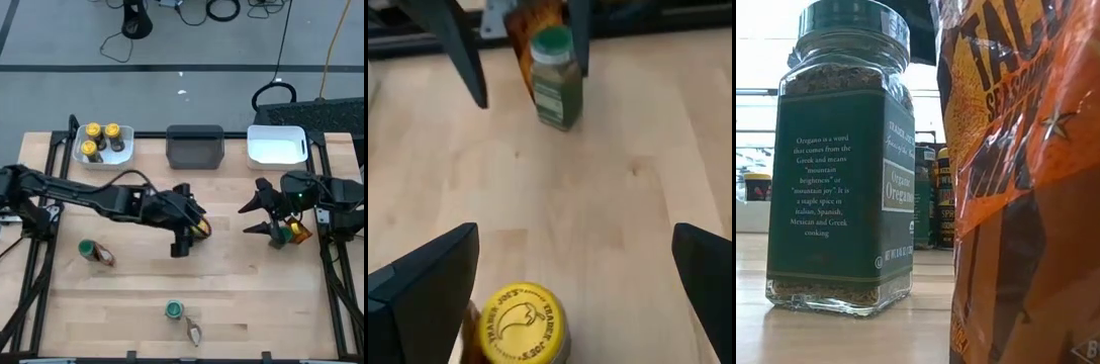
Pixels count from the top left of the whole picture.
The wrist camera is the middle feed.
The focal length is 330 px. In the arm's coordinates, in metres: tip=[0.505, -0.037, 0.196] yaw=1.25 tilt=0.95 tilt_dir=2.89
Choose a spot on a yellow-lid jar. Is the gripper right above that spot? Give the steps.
Yellow-lid jar: pixel (522, 323)
Where the gripper would land: (580, 340)
Gap right in the picture ≈ -0.032 m
Gap up in the picture ≈ -0.009 m, after correcting for the viewing angle (in raw pixels, the point is above the landing spot)
Picture right, in the arm's axes = (cos(yaw), sin(yaw)) = (cos(1.25), sin(1.25)) = (0.315, 0.949)
Picture up, in the arm's axes = (-sin(yaw), cos(yaw)) = (-0.949, 0.315)
Move = gap right × picture right + gap up × picture up = -0.032 × (0.315, 0.949) + (-0.009) × (-0.949, 0.315) = (-0.002, -0.033) m
Goal = tip + move = (0.505, -0.037) + (-0.002, -0.033) = (0.503, -0.070) m
Distance to move = √((-0.002)² + (-0.033)²) = 0.033 m
Lined up (within 0.02 m)? 0.033 ≥ 0.02, so no
